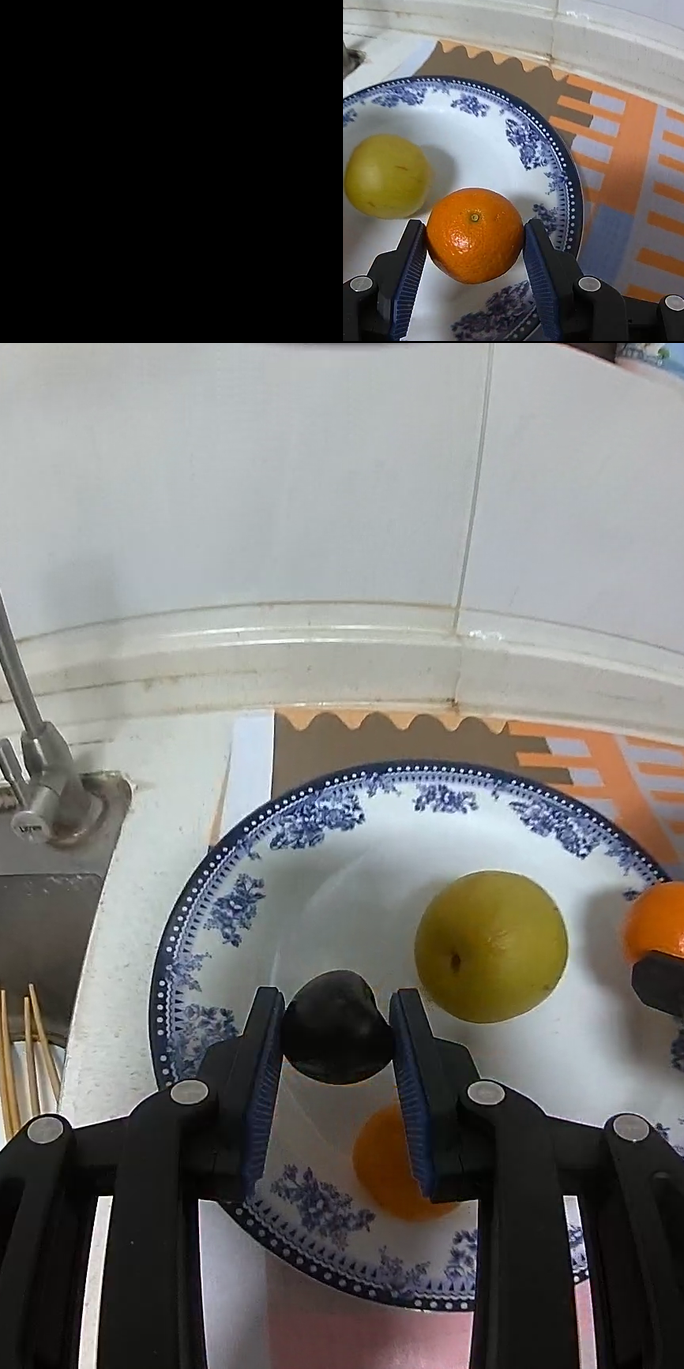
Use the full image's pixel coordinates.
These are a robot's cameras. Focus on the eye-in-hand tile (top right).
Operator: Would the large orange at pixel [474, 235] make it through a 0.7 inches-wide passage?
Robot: No.
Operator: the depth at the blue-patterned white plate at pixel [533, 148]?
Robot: Approx. 0.186 metres.
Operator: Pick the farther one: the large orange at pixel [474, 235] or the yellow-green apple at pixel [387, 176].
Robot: The yellow-green apple.
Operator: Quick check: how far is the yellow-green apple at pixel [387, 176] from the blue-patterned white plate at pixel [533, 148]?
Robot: Approx. 0.092 metres.
